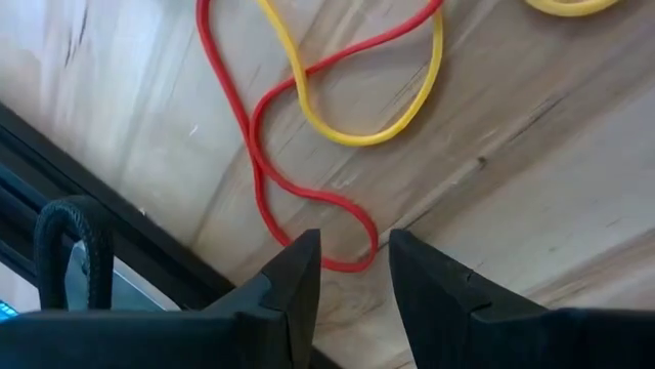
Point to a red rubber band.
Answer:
(271, 172)

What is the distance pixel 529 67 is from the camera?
0.238 ft

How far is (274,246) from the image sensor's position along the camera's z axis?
4.88 inches

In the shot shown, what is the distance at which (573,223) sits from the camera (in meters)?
0.086

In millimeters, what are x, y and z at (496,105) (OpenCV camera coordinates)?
(40, -20, 78)

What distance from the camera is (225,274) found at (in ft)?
0.463

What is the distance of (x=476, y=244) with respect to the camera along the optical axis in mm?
97

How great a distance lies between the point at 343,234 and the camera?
0.365 feet

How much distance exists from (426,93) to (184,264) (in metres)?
0.112

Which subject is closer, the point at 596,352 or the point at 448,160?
the point at 596,352

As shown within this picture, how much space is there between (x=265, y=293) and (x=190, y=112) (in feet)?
0.232

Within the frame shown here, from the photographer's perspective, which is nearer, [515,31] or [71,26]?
[515,31]

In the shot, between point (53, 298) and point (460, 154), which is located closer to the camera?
point (460, 154)

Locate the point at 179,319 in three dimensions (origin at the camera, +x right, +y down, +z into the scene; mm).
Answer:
(-16, 14, 35)

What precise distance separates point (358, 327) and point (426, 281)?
0.065 m

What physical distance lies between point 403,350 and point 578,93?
0.345 feet

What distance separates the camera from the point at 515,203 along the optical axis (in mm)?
88

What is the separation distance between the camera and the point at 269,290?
65 millimetres
